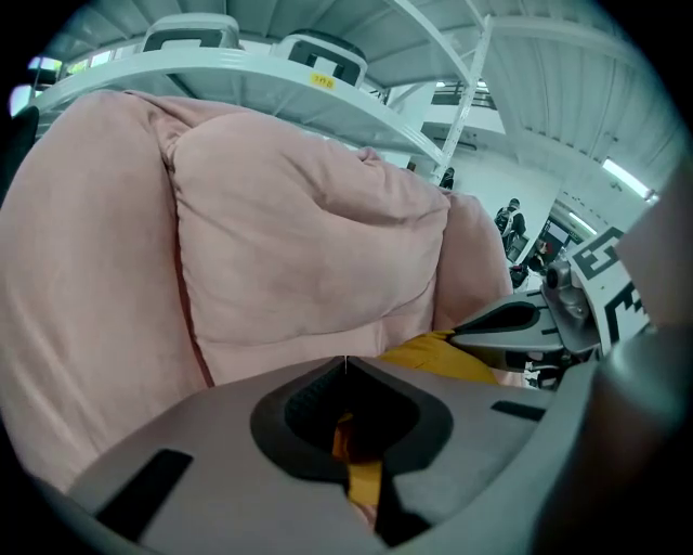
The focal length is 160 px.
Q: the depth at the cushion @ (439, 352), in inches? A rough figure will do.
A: 5 inches.
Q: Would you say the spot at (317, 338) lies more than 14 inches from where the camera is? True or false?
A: False.
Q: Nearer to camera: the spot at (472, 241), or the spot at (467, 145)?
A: The spot at (472, 241).
